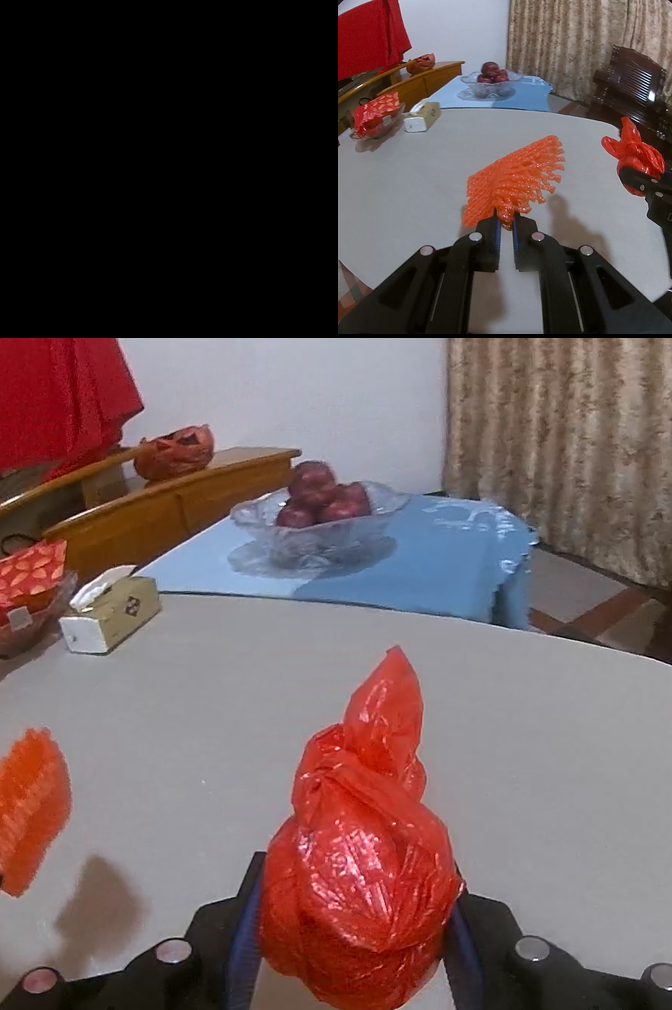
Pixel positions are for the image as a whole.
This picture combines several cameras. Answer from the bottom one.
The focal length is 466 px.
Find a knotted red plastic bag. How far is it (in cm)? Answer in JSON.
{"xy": [363, 895], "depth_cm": 8.7}
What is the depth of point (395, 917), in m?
0.086
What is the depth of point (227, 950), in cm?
7.7
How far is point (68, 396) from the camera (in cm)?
77.1
